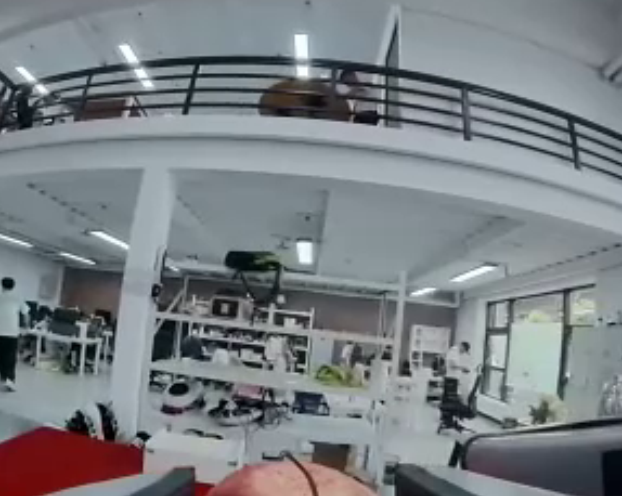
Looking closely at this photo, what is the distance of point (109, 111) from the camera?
10.054 ft

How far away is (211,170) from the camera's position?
103.55 inches

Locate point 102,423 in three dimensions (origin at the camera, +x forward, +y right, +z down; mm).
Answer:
(1910, -1539, 1243)

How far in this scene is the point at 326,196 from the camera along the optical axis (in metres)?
3.611

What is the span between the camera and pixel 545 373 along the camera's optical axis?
4757mm

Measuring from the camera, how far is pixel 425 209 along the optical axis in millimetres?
3610

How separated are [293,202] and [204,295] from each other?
2.494 metres

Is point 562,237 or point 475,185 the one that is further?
point 562,237

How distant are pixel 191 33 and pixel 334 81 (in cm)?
406.6

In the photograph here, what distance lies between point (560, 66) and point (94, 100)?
18.214ft

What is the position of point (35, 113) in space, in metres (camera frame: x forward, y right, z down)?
(3.183, -3.241, -1.766)

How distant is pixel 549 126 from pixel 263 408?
3.993m

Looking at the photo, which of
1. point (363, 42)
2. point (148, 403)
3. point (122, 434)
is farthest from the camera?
point (363, 42)

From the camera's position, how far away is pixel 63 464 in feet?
1.898

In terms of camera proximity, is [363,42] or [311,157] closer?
[311,157]

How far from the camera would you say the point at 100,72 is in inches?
123.58

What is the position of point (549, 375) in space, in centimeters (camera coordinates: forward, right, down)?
(465.7, 413.6, 202.7)

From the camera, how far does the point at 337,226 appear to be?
4.409m

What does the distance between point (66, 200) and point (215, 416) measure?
3882 mm

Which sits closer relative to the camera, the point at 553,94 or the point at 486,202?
the point at 486,202

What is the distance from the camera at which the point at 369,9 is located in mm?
4800

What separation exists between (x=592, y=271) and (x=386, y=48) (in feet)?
14.204

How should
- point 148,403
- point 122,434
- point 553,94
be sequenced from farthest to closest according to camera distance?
point 553,94, point 148,403, point 122,434
